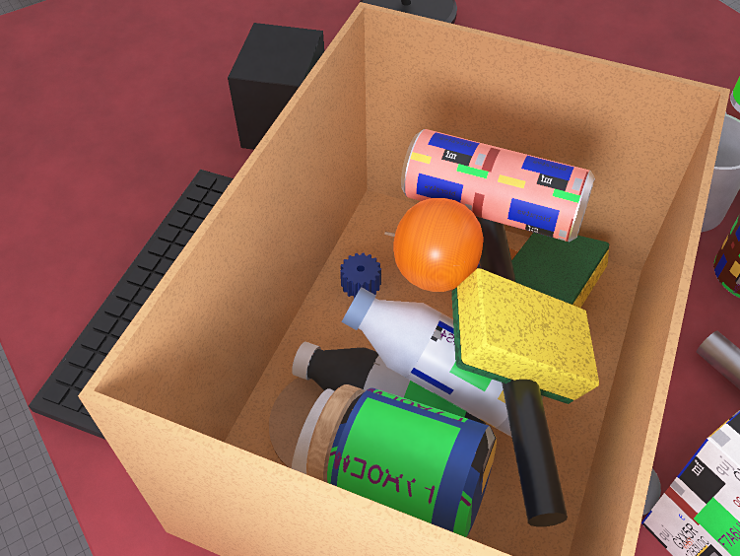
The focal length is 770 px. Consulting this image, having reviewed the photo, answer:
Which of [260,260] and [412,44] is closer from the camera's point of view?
[260,260]

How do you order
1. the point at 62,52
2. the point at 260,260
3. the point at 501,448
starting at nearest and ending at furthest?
the point at 260,260 → the point at 501,448 → the point at 62,52

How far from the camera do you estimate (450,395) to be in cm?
56.0

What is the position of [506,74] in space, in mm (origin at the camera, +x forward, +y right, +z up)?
(638, 113, 168)

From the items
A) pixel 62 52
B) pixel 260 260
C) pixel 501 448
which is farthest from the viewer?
pixel 62 52

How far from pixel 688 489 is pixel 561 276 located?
208 mm

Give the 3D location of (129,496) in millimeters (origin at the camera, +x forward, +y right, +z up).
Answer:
(619, -193, -175)

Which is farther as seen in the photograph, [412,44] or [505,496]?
[412,44]

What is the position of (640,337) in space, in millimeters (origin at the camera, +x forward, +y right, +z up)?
(575, 202, -44)

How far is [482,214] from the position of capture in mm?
567

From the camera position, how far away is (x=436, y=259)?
53.0 cm

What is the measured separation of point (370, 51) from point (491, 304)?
278 millimetres

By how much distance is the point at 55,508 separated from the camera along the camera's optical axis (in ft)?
5.084

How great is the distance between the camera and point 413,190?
575 millimetres

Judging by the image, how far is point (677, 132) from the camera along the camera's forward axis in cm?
61.6

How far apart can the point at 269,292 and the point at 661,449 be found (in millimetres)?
350

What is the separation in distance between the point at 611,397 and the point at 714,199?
0.239m

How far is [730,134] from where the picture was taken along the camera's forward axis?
2.503ft

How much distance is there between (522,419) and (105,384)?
26.3cm

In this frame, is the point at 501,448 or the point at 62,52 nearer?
the point at 501,448

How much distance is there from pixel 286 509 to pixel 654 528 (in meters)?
0.312

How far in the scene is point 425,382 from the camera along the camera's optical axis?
56.0 cm

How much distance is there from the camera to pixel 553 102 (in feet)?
2.102
